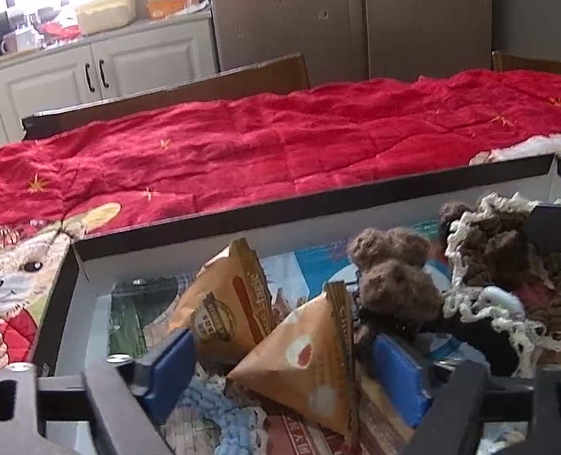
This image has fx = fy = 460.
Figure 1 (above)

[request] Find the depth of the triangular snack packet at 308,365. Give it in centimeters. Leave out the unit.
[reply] 16
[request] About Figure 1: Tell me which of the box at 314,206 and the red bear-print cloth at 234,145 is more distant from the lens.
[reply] red bear-print cloth
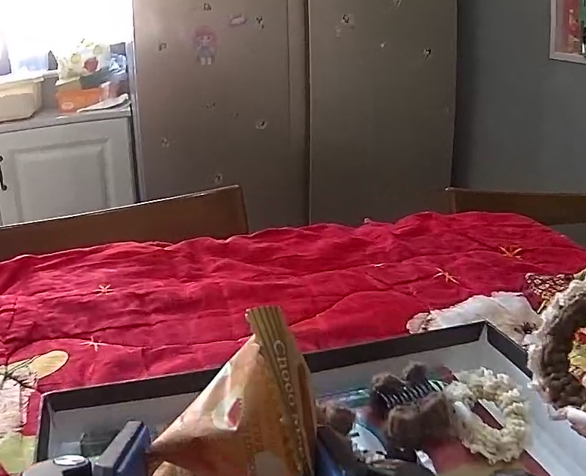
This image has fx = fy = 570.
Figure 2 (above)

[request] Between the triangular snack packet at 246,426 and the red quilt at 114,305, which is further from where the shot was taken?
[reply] red quilt
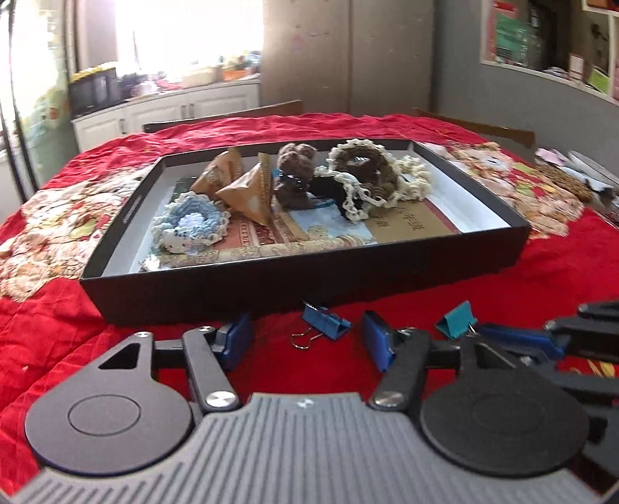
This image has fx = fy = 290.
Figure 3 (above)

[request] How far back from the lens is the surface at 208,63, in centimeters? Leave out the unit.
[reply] 167
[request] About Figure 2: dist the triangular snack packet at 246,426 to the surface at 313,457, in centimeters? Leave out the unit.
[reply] 2
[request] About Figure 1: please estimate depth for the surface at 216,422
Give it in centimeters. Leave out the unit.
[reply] 16
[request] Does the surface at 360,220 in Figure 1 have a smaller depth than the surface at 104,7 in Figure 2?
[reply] Yes.
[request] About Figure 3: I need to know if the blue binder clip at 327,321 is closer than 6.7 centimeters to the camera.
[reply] No.
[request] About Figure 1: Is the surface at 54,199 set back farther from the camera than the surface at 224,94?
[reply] No.
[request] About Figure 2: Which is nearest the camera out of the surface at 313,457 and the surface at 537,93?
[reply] surface at 313,457
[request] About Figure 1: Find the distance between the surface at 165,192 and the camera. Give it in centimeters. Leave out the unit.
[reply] 37
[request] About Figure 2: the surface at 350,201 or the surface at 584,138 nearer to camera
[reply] surface at 584,138
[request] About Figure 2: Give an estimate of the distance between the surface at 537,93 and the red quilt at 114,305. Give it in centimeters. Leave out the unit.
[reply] 128
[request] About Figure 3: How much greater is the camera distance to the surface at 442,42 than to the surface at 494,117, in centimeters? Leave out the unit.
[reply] 18
